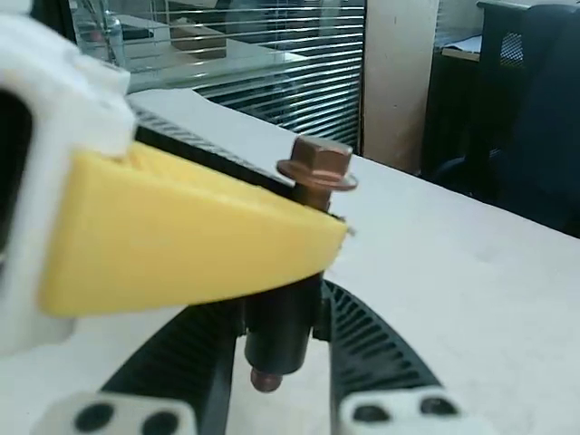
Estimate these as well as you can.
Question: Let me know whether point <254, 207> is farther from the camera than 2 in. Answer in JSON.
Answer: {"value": true}

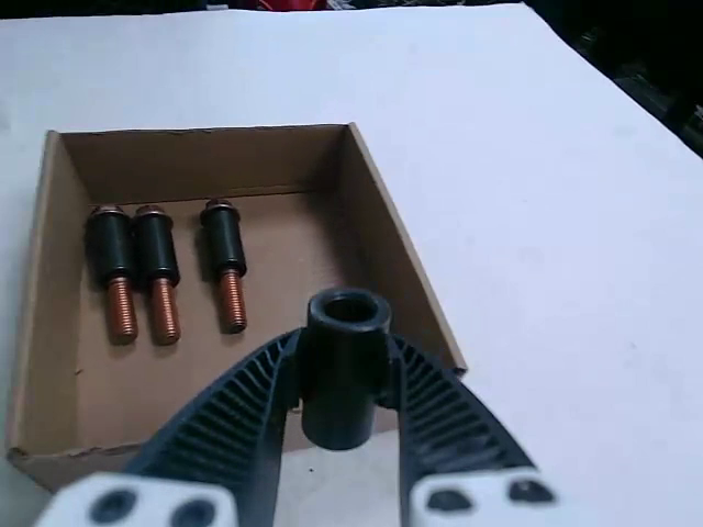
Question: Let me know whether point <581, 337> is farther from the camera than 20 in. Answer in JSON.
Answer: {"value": false}

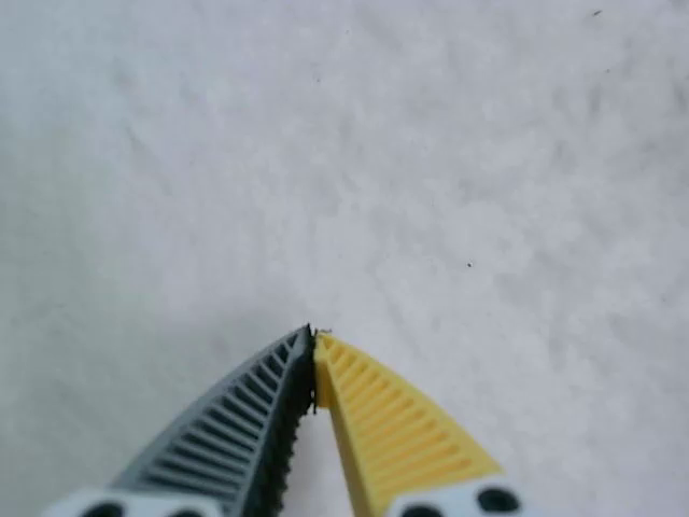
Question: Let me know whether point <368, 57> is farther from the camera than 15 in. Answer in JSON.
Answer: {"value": false}

